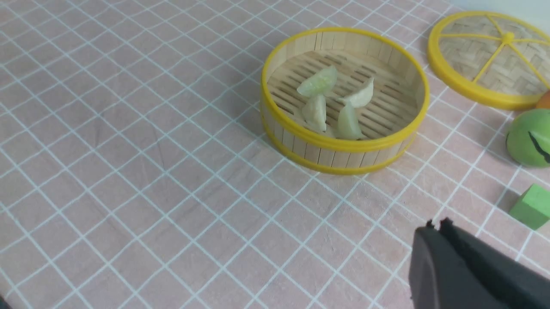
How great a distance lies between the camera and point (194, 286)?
41.3 centimetres

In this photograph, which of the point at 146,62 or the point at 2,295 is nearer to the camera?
the point at 2,295

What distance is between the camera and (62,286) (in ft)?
1.348

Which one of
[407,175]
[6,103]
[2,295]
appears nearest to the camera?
[2,295]

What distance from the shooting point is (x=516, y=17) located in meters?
0.654

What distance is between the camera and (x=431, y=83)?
0.594 m

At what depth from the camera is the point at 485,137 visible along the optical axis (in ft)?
1.758

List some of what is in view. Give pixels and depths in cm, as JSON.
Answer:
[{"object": "steamer", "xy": [343, 159], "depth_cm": 46.5}]

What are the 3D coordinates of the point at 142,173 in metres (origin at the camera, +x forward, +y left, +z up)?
(0.494, 0.178, -0.015)

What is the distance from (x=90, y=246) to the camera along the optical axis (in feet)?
1.435

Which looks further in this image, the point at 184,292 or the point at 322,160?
the point at 322,160

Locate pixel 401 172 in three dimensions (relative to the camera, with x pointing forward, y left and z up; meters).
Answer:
(0.500, -0.151, -0.014)

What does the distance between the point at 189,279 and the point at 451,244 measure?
36.5 centimetres

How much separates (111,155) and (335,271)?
32.0 cm

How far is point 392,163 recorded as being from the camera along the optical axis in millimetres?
508

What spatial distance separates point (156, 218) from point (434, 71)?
0.458 metres

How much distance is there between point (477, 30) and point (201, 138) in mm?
460

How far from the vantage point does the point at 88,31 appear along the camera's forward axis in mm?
654
